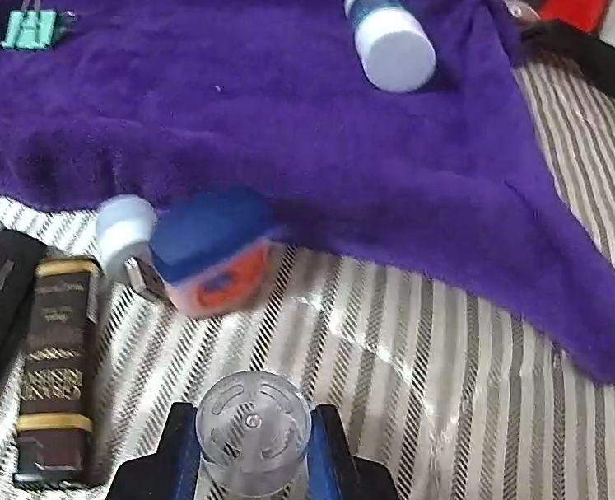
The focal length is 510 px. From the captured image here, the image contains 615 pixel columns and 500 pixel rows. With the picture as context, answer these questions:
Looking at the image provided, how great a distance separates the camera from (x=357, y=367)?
146 mm

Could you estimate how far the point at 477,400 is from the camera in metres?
0.140

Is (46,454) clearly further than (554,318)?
No

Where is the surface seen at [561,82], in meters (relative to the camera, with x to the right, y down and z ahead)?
(0.165, -0.109, 0.285)

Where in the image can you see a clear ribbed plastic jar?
(254, 431)

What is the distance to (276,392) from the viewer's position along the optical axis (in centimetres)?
11.7

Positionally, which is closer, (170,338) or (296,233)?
(170,338)

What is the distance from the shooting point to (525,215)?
14.4 centimetres

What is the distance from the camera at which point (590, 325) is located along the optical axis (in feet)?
0.467

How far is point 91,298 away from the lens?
0.150m

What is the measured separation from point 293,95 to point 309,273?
0.348 ft

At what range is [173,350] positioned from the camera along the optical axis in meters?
0.146

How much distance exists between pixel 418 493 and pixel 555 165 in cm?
17.3

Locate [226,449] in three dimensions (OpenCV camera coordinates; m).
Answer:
(-0.018, 0.045, 0.107)

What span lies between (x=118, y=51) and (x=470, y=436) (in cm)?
26.6

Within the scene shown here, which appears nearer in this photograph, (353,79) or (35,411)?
(35,411)

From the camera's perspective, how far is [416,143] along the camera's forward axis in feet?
0.703

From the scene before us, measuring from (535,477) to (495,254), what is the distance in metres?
0.069
